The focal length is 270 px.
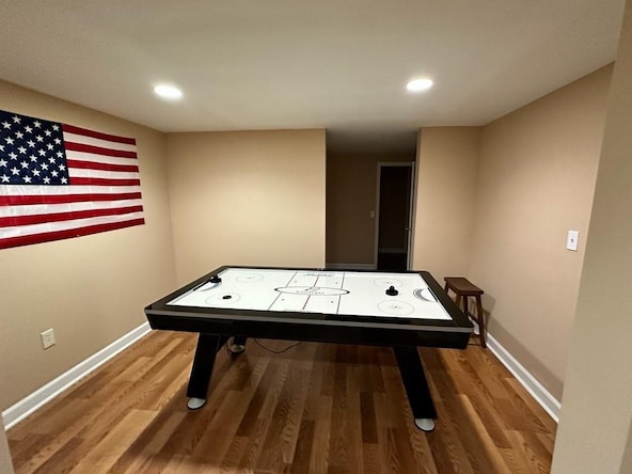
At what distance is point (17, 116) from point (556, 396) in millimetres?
3989

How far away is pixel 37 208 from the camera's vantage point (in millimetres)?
1955

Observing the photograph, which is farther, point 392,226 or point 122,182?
point 392,226

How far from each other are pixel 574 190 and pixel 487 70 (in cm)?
93

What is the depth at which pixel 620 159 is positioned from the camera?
2.32 feet

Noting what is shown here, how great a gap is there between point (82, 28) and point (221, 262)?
2480mm

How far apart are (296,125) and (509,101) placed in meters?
1.89

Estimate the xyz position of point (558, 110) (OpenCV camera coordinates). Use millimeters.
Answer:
(1635, -850, 1756)

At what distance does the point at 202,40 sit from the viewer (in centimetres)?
127

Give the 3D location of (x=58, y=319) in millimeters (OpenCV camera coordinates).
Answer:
(-1930, 620, 2102)

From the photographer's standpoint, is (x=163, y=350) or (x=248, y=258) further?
(x=248, y=258)

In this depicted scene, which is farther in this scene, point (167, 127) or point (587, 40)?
point (167, 127)

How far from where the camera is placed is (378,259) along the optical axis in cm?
597

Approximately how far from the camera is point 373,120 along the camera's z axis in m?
2.59

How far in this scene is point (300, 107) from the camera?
2235 mm

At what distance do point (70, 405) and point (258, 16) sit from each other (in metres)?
2.68

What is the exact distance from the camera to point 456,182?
2872 millimetres

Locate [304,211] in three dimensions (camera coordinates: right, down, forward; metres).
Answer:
(-0.12, -0.30, 3.16)

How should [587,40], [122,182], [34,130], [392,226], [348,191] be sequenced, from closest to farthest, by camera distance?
[587,40] < [34,130] < [122,182] < [348,191] < [392,226]

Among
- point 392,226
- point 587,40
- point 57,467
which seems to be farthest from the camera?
point 392,226

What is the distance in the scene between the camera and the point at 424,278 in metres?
2.23

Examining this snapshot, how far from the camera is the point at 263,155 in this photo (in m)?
3.12

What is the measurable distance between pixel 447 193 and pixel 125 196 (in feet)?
10.7
